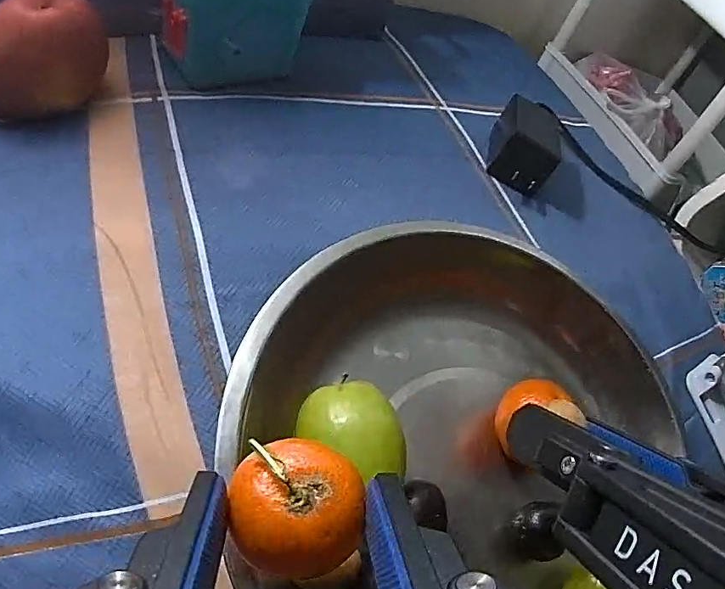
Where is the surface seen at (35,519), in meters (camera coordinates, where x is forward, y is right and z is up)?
(0.144, -0.114, -0.078)

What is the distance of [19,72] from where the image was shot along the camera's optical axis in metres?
0.210

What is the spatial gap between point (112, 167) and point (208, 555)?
0.693ft

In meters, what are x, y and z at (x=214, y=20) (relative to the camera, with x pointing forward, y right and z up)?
(0.260, -0.078, 0.159)

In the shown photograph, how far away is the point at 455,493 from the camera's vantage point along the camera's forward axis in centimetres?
21.0

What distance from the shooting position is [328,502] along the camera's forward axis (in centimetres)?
11.3

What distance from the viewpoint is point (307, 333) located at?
0.671 feet

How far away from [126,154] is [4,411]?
14.6 centimetres

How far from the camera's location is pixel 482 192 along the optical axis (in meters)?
0.330

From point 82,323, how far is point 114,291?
0.020 m

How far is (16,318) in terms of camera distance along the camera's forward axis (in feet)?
0.583

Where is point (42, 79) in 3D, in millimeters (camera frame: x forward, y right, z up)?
(219, -161, 119)

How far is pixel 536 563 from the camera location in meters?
0.204

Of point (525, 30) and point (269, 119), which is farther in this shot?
point (525, 30)

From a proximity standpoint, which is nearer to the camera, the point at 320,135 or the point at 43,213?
the point at 43,213

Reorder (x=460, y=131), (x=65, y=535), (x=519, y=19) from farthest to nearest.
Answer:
(x=519, y=19), (x=460, y=131), (x=65, y=535)

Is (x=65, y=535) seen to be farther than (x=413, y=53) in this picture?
No

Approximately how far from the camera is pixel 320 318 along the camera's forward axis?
211 millimetres

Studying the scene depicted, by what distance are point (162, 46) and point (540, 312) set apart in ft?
0.983

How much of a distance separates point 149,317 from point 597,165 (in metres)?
0.392

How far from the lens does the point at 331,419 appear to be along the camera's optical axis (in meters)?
0.173

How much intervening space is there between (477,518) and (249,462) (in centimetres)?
12.9

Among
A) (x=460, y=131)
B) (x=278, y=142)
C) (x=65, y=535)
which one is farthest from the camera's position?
(x=460, y=131)
